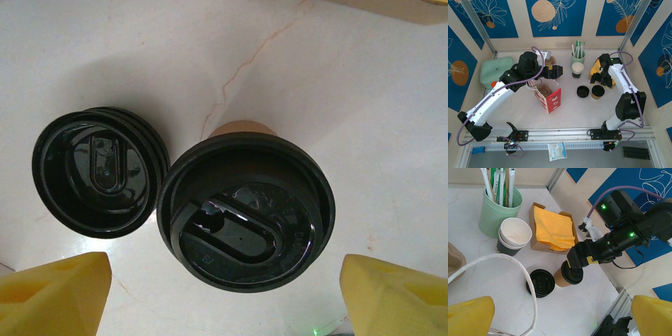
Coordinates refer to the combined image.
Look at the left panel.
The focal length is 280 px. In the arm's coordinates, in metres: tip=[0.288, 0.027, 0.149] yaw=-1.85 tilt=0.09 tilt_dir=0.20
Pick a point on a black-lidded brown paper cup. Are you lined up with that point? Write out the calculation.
Black-lidded brown paper cup: pixel (245, 210)
Where the gripper would land: (229, 220)
Offset right in the picture ≈ 0.007 m
Offset up in the picture ≈ 0.004 m
Picture right, in the arm's axes = (cos(yaw), sin(yaw)) = (cos(-1.85), sin(-1.85)) = (-0.276, -0.961)
Picture up, in the arm's axes = (-sin(yaw), cos(yaw)) = (0.961, -0.276)
Move = offset right × picture right + offset up × picture up = 0.007 × (-0.276, -0.961) + 0.004 × (0.961, -0.276) = (0.002, -0.008) m
Goal = tip + move = (0.288, 0.027) + (0.002, -0.008) = (0.290, 0.019) m
Length of the move = √(0.002² + (-0.008)²) = 0.008 m
Lined up (within 0.02 m)? 0.008 < 0.02, so yes
